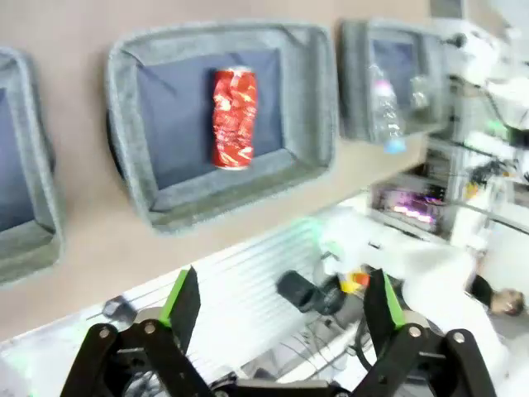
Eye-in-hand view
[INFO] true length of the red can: 0.126m
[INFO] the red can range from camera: 0.356m
